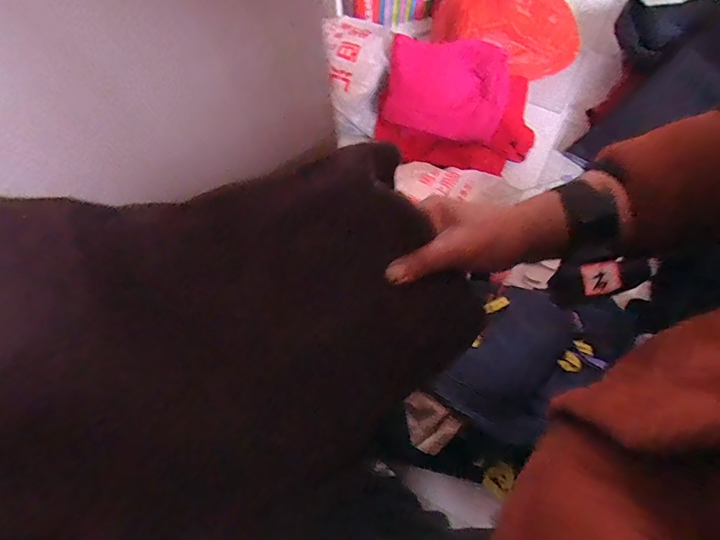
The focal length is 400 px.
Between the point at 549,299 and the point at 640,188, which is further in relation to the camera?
the point at 549,299

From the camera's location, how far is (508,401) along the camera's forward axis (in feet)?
2.15

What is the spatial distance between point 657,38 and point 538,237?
0.75 metres

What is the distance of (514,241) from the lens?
1.053 ft

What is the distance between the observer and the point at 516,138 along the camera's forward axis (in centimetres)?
81.9

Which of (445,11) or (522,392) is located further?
(445,11)

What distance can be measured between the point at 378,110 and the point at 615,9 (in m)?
0.74

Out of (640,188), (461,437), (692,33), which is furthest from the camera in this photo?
(692,33)

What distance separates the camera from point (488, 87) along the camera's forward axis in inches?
28.89

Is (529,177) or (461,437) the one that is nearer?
(461,437)

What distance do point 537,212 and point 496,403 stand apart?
44.3 cm

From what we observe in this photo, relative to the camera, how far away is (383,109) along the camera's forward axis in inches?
31.80

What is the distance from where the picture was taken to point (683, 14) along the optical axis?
76.2 cm

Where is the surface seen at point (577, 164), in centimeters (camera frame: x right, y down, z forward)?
(46.1, -22.5, 84.2)

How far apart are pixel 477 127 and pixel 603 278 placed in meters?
0.56

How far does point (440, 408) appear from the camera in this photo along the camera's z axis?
0.65 m

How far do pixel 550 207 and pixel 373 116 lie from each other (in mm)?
590

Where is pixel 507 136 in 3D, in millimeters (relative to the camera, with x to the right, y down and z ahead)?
(299, -272, 806)

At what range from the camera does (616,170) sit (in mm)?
376

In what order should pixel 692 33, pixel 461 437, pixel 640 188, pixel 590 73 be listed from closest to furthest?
pixel 640 188 < pixel 461 437 < pixel 692 33 < pixel 590 73

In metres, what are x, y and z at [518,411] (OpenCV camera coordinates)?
(0.259, 0.230, 0.648)

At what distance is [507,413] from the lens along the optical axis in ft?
2.12

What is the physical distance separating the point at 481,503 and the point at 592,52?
0.91 metres
